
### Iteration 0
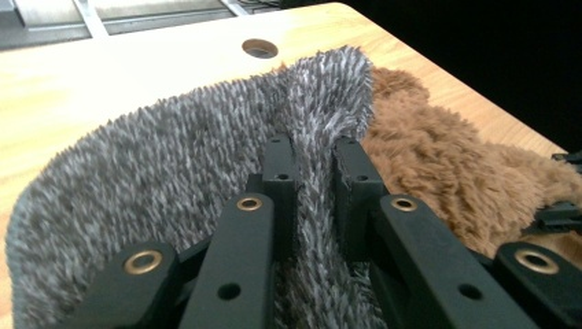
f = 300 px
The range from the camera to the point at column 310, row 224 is 3.6 in.
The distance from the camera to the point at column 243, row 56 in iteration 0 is 15.1 in.

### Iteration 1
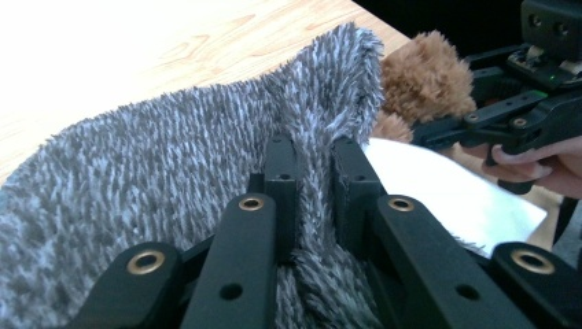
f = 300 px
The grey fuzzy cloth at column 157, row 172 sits 5.3 in from the camera.
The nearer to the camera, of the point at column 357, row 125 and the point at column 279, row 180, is the point at column 279, row 180.
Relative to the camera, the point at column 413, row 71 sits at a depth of 6.5 in.
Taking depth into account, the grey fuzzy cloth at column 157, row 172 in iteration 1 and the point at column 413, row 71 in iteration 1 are 5.7 in apart.

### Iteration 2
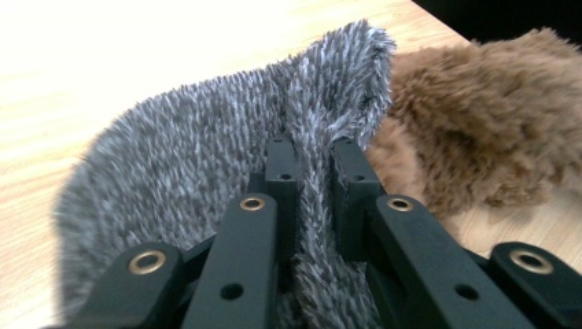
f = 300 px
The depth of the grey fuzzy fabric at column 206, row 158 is 5.5 in.
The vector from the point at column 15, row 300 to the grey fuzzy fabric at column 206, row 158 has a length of 5.4 in.
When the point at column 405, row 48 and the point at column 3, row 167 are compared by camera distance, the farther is the point at column 405, row 48.
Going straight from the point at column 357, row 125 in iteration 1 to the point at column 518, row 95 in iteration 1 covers 5.4 in.

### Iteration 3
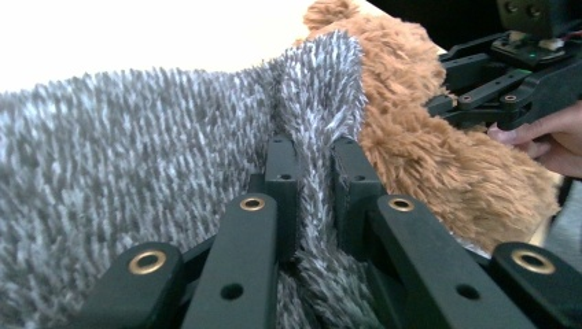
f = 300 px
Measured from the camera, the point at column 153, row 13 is 12.9 in away.
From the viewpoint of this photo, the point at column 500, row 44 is 8.2 in away.
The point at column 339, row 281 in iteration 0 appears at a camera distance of 3.4 in.

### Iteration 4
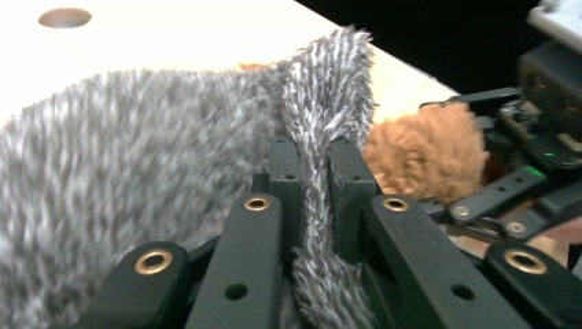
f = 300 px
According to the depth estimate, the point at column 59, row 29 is 11.8 in from the camera.
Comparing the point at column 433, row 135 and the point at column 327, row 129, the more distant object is the point at column 433, row 135.
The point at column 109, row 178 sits 3.8 in from the camera.
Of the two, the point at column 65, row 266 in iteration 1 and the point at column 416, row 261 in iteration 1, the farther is the point at column 65, row 266 in iteration 1.
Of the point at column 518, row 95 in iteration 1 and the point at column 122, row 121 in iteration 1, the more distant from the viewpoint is the point at column 518, row 95 in iteration 1.
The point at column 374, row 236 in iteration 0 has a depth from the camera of 3.2 in.
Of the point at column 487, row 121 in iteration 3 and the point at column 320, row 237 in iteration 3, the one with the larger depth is the point at column 487, row 121 in iteration 3.
